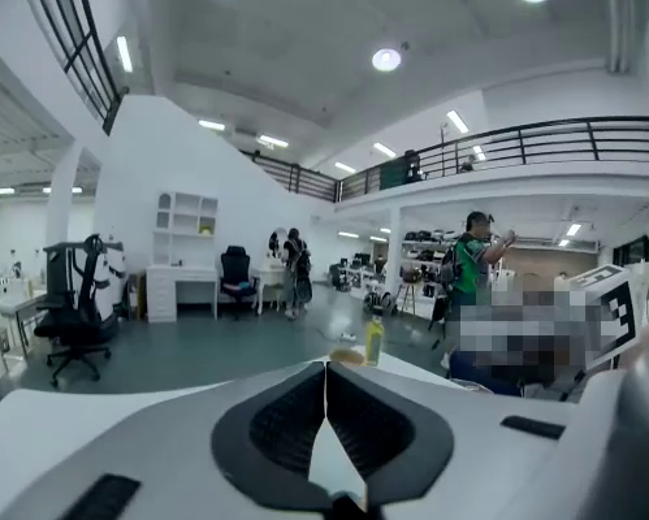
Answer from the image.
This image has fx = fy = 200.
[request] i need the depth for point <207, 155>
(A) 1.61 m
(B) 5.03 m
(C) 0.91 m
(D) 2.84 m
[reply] (D)
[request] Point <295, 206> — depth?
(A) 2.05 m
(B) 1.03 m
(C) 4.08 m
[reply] (C)
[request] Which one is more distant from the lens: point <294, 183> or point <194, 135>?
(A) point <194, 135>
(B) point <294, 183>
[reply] (B)
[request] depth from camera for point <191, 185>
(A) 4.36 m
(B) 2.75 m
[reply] (B)
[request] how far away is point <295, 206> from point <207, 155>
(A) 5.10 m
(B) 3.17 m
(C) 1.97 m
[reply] (C)
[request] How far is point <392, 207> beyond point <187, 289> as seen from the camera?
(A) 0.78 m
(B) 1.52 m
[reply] (B)
